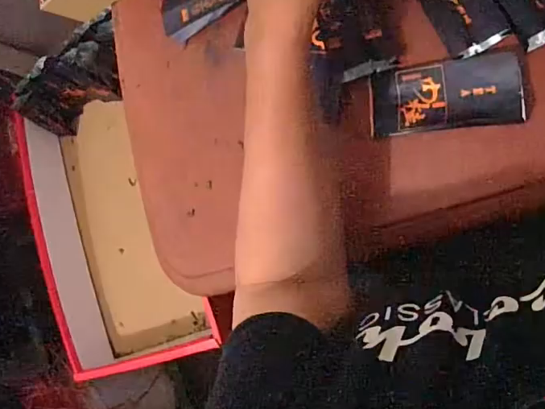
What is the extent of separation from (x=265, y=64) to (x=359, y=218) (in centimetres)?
18.0

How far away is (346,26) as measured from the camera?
1.358ft

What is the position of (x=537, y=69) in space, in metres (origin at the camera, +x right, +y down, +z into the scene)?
(0.209, -0.110, 0.345)

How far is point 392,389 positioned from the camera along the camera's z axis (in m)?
0.321

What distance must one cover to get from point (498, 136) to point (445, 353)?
0.592 ft

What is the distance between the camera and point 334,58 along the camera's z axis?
0.420m

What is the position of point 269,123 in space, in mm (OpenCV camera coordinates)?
(-3, -55, 335)

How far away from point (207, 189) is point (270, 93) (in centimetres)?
21.3

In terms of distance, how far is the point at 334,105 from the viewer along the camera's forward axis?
1.419ft

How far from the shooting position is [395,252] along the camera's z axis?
0.428 meters

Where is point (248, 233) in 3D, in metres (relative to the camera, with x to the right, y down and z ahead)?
(-0.018, 0.021, 0.361)

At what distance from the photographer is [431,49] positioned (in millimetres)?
380

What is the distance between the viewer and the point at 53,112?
877 mm

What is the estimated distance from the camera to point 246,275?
14.30 inches

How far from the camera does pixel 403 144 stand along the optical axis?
40.9 cm

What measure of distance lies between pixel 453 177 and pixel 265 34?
197mm
